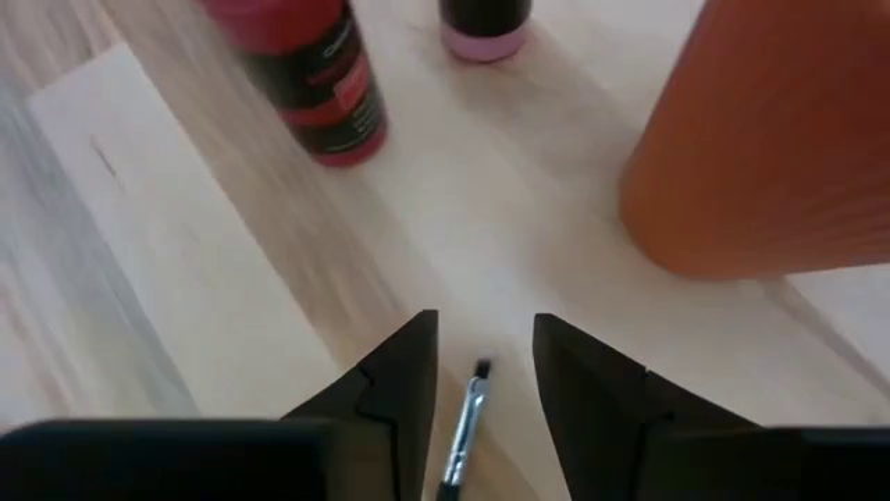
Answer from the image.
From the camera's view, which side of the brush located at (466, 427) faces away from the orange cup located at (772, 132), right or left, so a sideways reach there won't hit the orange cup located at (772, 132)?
left
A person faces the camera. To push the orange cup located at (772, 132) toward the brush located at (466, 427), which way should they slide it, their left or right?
right
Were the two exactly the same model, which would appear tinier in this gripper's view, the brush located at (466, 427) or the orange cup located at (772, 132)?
the brush
